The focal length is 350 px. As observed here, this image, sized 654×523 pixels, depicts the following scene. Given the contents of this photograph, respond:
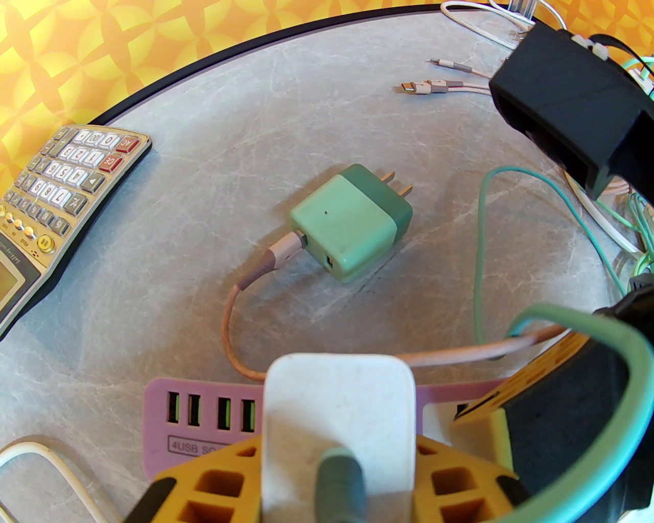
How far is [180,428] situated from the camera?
115 millimetres

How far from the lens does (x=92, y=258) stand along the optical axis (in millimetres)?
177

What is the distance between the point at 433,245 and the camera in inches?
7.03

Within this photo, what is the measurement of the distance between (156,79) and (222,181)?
0.564 feet

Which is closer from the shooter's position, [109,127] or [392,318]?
[392,318]

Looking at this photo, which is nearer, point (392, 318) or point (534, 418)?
point (534, 418)

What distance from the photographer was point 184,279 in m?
0.171

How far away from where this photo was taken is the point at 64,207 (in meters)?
0.166

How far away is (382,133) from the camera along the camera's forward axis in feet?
0.692

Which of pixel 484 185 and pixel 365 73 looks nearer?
pixel 484 185

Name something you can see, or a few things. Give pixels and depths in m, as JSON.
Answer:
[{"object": "white plug", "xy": [337, 404], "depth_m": 0.065}, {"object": "socket", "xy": [204, 415], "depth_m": 0.117}]

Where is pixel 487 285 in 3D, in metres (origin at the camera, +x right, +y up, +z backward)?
(0.085, -0.006, -0.170)

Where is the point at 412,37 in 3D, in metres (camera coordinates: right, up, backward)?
(0.085, 0.238, -0.271)

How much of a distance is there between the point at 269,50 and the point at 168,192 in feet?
0.561

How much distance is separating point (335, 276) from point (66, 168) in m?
0.214

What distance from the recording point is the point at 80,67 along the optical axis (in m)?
0.187

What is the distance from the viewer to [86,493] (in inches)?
4.57

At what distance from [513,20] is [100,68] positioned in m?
0.517
